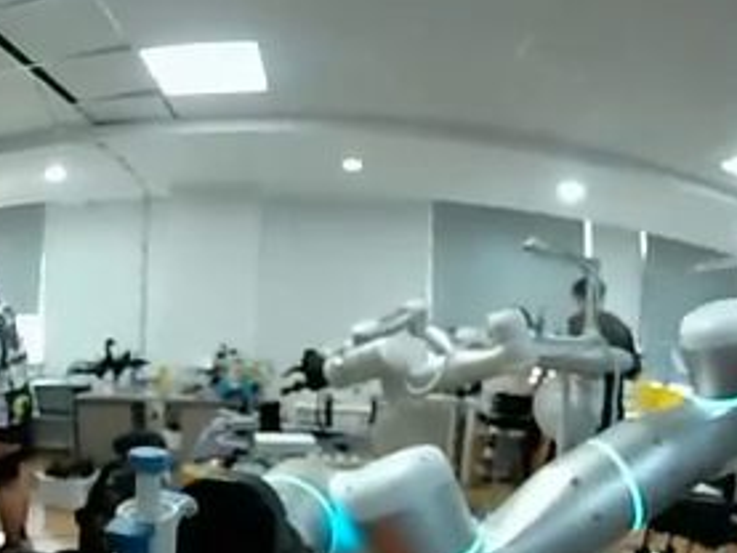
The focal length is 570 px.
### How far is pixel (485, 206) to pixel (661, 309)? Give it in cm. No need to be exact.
218 cm

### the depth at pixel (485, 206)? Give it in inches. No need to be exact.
211 in

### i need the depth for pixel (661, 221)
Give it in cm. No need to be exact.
508 cm

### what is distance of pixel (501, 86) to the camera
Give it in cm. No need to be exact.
310 cm

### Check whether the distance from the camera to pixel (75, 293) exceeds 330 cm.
Yes

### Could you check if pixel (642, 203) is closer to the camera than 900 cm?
Yes

